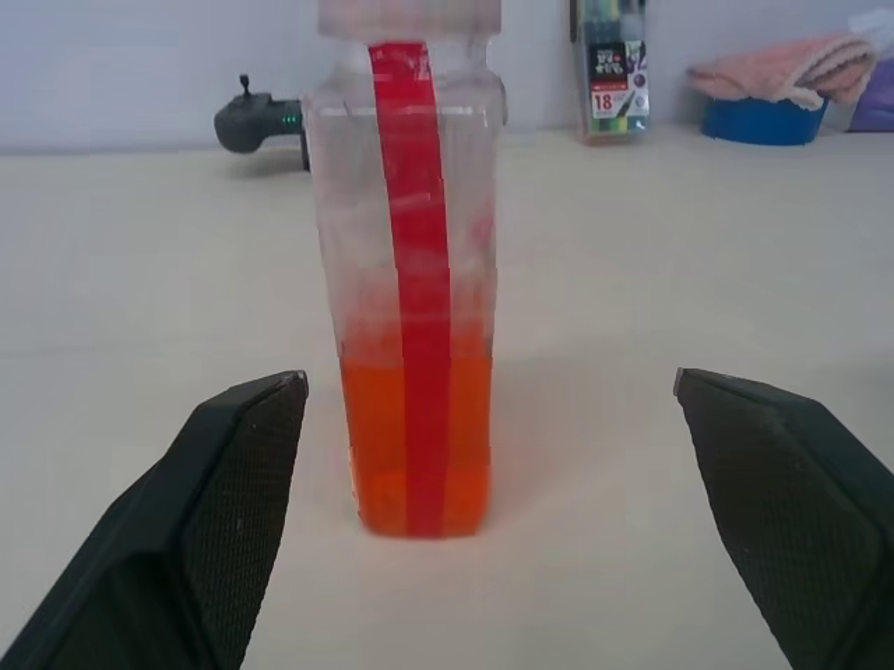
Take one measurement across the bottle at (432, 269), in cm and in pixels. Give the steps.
True size ≈ 4.3 cm
Endpoints: (326, 269), (495, 269)
Apparent size = 495 − 326 = 169 px
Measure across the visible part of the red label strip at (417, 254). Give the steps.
True size ≈ 13.9 cm
Endpoints: (401, 44), (439, 535)
Apparent size = √((439 − 401)² + (535 − 44)²) = 492 px
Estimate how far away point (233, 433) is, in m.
0.072
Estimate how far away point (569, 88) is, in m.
0.632
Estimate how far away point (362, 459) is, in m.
0.165
